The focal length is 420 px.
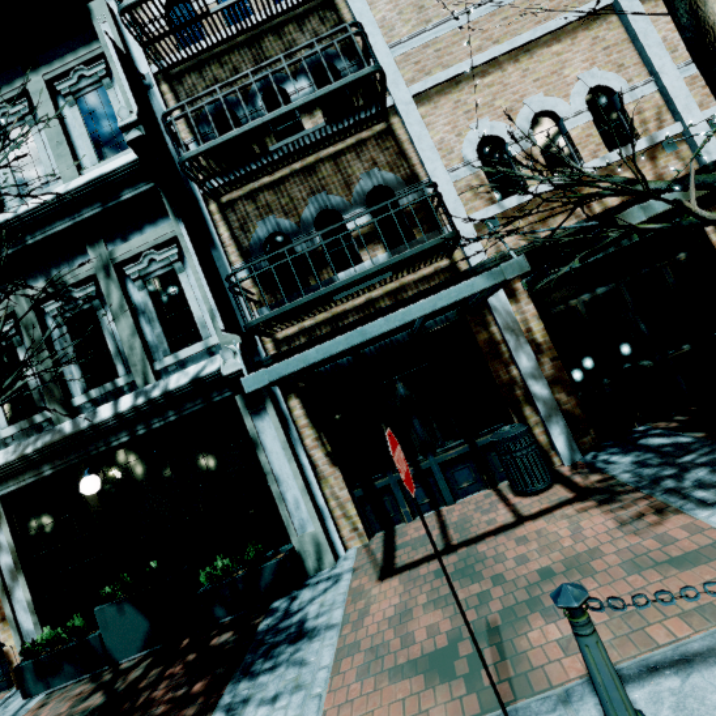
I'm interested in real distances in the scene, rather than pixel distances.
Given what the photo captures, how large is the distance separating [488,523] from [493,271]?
3.61 metres

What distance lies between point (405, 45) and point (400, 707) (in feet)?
29.6

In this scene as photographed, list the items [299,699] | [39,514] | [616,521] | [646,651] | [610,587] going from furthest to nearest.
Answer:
[39,514] → [616,521] → [299,699] → [610,587] → [646,651]

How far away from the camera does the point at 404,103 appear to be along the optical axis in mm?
6925

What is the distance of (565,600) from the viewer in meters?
2.37

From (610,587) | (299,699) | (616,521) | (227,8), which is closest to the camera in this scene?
(610,587)

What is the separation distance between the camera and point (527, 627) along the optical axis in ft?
11.8

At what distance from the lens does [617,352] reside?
22.8 ft

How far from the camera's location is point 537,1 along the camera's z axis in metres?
6.93

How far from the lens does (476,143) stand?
6940 millimetres

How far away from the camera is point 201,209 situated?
7189 mm

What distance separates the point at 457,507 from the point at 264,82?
802 cm

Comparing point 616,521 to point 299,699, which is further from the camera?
point 616,521

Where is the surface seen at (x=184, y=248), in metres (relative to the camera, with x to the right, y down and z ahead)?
(-2.89, -1.83, 6.90)

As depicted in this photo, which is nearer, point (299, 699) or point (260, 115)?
point (299, 699)

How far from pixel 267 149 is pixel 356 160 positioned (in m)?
1.54

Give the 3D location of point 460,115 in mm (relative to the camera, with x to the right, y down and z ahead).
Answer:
(1761, -4171, 6991)

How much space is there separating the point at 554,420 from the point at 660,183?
4.04 meters

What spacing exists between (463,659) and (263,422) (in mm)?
4252

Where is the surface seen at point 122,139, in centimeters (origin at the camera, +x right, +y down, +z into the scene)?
(-429, -399, 743)

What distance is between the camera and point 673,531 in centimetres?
399

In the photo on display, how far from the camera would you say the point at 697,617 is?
3.01m

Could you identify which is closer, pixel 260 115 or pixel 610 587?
pixel 610 587
